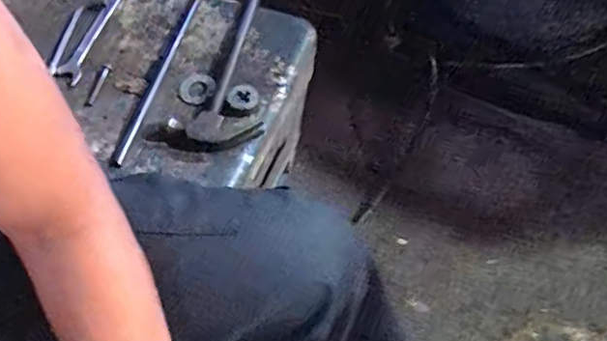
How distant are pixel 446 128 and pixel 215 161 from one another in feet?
2.165

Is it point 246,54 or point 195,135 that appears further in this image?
point 246,54

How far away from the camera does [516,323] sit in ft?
3.039

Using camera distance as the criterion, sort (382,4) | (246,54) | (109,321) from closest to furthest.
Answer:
(109,321), (246,54), (382,4)

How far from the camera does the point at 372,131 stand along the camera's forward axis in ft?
3.611

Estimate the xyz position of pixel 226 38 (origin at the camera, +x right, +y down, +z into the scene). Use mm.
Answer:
(-100, -167, 685)

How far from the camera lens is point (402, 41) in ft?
4.166

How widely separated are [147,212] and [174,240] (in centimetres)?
3.0

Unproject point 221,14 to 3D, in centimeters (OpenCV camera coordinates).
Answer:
(-10.9, -20.2, 69.9)

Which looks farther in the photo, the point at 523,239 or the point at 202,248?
the point at 523,239

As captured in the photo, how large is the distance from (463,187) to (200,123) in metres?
0.616

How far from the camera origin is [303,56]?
67.9 cm

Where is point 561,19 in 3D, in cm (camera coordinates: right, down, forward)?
(44.1, -26.2, 106.1)

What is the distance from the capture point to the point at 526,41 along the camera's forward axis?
110.5 centimetres

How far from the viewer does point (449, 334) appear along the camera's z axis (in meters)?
0.908

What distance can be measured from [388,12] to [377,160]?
0.508 meters

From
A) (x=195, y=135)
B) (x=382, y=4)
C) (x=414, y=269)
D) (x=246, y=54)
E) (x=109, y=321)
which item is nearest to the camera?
(x=109, y=321)

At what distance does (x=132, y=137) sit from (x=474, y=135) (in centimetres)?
73.4

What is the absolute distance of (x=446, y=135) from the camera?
1.109 meters

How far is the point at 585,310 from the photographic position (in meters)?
0.956

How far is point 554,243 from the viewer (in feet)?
3.271

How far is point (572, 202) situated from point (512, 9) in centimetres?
36.1
